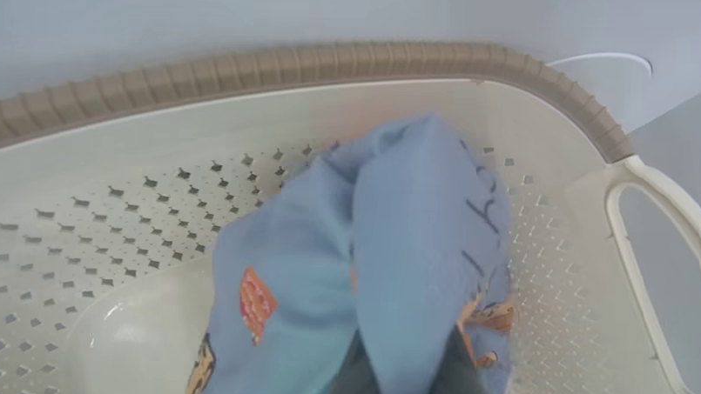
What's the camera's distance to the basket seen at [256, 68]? 151 mm.
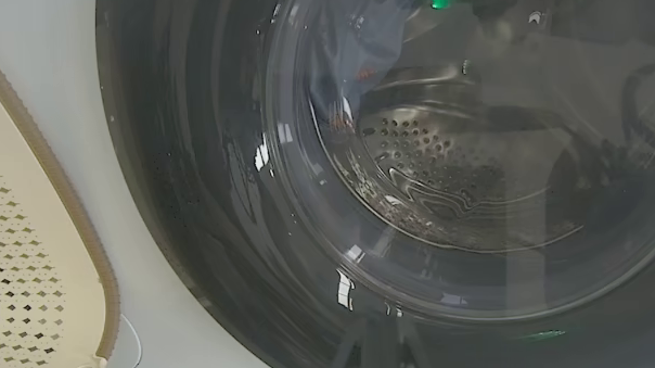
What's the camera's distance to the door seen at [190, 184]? 358 mm.
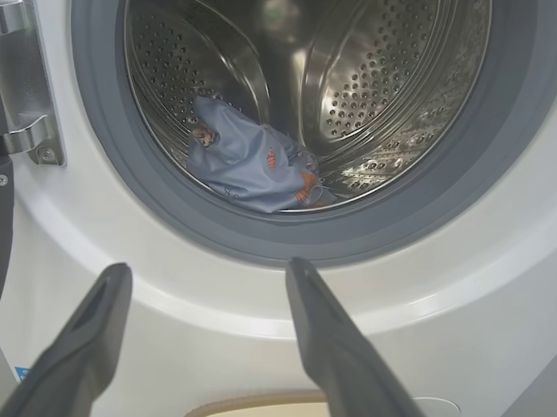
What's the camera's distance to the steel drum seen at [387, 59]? 560 mm.
